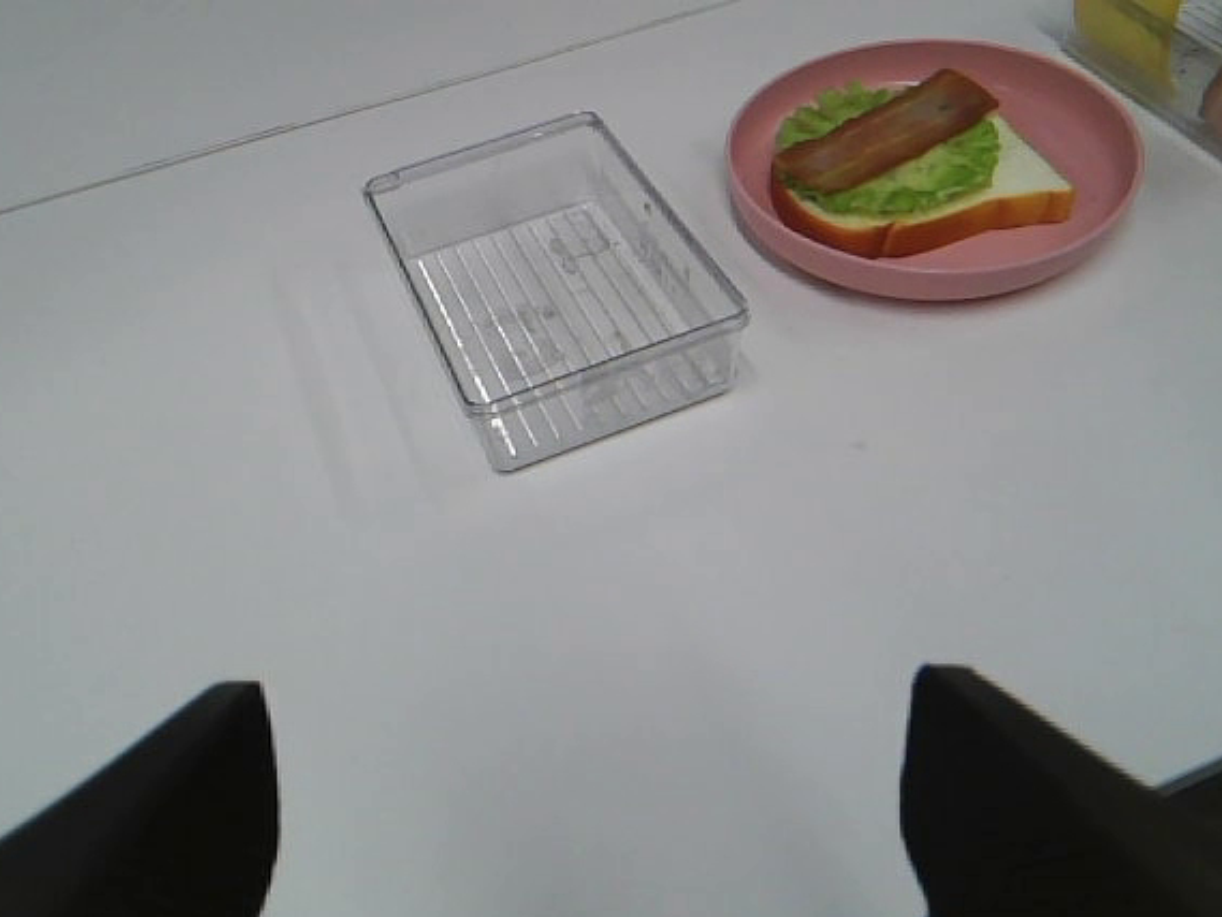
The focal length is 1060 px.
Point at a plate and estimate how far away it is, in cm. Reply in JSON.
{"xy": [1070, 119], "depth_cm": 58.0}
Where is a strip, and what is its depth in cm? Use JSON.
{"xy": [946, 106], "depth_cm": 57.0}
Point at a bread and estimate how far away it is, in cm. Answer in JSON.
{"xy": [1027, 194], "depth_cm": 53.2}
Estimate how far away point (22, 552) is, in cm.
47.4
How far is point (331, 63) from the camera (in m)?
0.736
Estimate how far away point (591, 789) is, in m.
0.376
